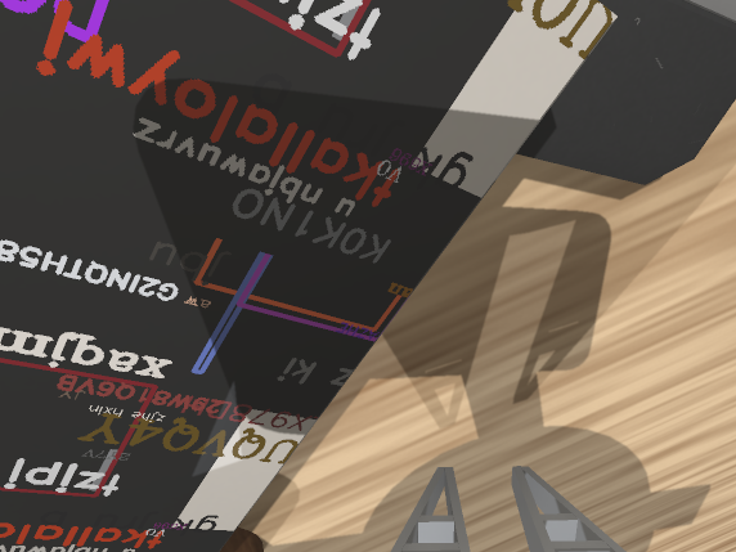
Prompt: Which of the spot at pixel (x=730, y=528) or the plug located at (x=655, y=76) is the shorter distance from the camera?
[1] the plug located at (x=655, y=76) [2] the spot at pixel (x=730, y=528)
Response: 1

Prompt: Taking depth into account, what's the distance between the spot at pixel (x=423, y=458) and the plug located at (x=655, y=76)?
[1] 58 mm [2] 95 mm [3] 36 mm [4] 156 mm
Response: 2

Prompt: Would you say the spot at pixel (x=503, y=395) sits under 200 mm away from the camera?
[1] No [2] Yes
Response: 2

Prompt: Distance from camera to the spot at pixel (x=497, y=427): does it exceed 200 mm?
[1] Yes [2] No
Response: 2

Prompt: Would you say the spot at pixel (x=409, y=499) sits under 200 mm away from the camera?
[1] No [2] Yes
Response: 2

